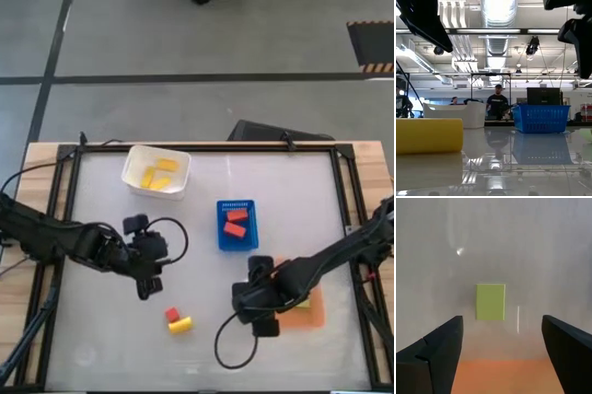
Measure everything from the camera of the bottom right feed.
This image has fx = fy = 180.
I need the width of the green block at pixel (x=490, y=301). (in millimeters) Roughly is fine. Use a full sentence.
=> The green block at pixel (x=490, y=301) is roughly 30 millimetres across.
Estimate the distance between the camera and the green block at pixel (x=490, y=301). (in millimeters) Roughly is fine. Use a full sentence.
=> The photo places the green block at pixel (x=490, y=301) at a depth of 182 millimetres.
